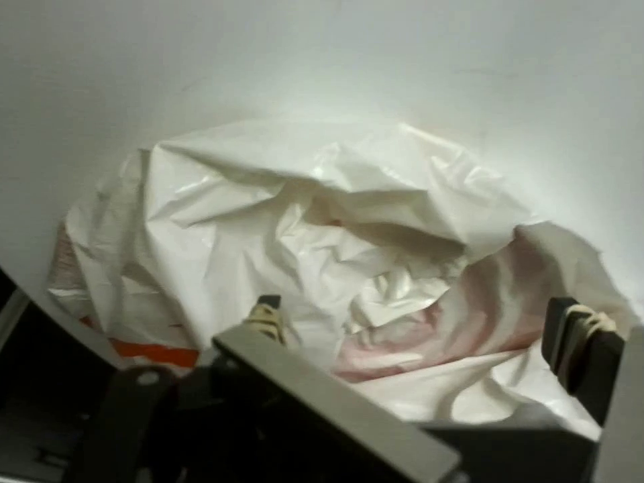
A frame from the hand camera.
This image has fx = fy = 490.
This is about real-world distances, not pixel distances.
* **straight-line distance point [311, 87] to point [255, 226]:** 3.3 inches
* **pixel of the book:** can't see any book
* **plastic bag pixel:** [306, 255]
